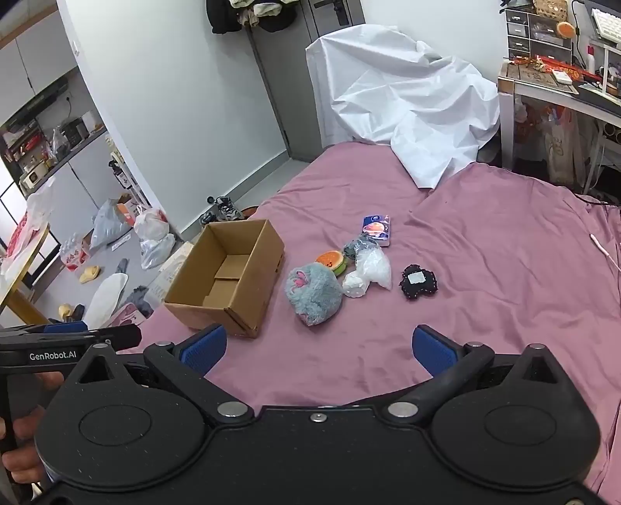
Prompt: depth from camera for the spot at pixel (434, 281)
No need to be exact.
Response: ~41 centimetres

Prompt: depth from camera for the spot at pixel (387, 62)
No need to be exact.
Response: ~77 centimetres

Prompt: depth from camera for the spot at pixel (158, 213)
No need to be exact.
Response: ~139 centimetres

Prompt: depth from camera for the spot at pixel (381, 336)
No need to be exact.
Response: ~39 centimetres

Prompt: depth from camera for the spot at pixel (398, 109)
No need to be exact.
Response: ~78 centimetres

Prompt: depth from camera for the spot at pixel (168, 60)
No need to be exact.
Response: ~103 centimetres

